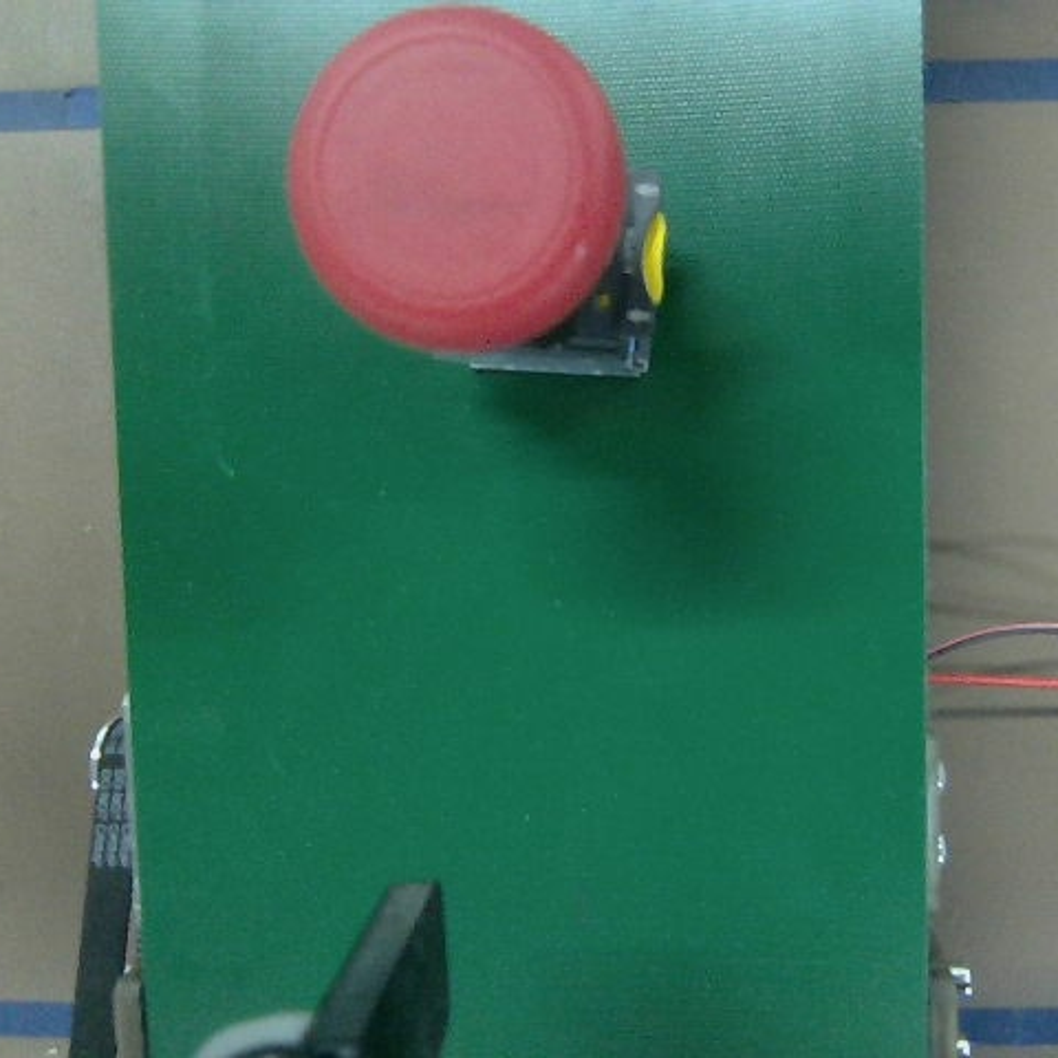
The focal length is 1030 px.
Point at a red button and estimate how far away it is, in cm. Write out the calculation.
Pixel: (457, 164)
Edges: (289, 179), (624, 179)
Size in the image = 624 - 289 = 335 px
Actual size ≈ 3.8 cm
Distance from the camera = focal length × actual size / size in the image = 1030 × 3.8 / 335 = 11.7 cm
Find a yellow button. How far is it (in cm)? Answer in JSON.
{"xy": [653, 254], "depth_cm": 16.1}
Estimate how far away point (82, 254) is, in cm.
26.3
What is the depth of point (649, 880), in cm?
19.1
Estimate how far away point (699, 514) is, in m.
0.185
